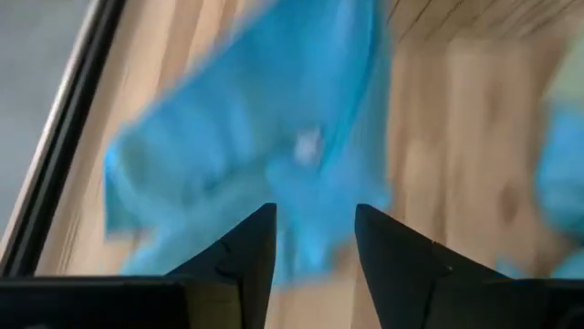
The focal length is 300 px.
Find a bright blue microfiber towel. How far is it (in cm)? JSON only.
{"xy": [262, 133], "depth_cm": 30.1}
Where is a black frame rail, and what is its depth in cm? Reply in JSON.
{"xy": [33, 220], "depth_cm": 28.0}
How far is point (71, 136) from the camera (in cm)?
30.4
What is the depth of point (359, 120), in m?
0.296
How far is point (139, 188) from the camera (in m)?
0.288
